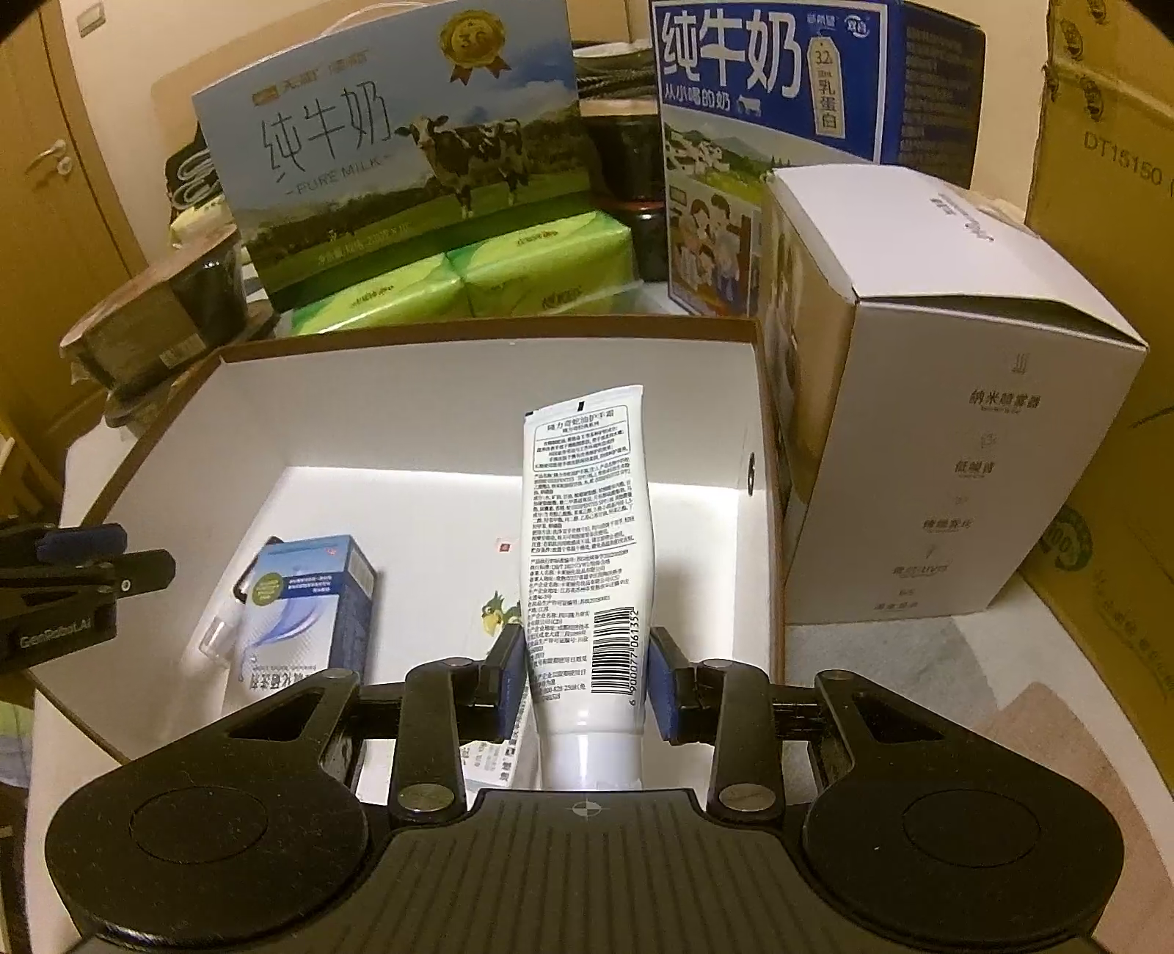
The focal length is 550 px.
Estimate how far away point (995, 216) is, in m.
0.162
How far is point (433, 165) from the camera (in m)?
0.333
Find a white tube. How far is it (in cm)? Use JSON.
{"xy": [585, 485], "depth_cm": 15.6}
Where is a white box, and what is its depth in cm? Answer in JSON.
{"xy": [952, 372], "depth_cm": 13.9}
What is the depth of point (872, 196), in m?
0.171
